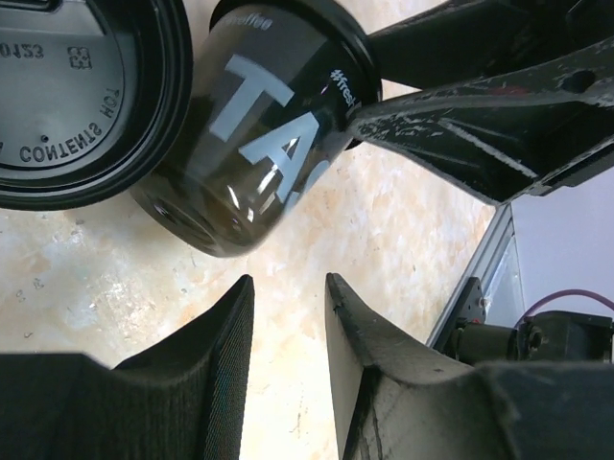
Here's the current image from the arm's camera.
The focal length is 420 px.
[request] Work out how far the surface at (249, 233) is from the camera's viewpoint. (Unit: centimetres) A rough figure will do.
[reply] 16
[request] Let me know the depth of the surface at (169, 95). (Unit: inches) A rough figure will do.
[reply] 5
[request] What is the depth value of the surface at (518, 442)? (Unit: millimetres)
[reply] 31
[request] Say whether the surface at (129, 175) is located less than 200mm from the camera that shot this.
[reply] Yes
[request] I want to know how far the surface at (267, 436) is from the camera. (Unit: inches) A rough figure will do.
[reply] 10
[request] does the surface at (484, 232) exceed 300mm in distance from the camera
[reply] Yes
